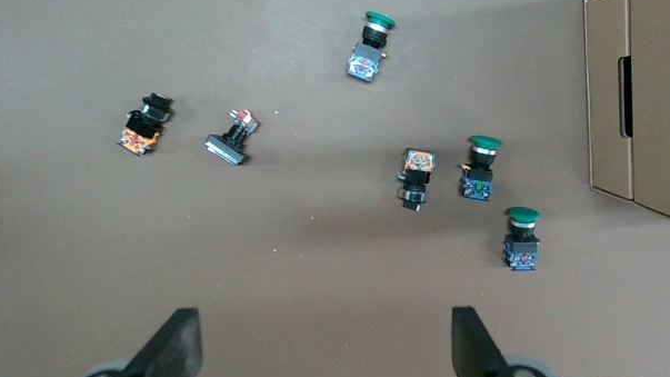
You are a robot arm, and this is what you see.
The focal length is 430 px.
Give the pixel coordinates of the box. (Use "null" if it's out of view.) (650, 90)
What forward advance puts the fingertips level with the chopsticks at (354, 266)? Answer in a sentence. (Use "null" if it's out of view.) null
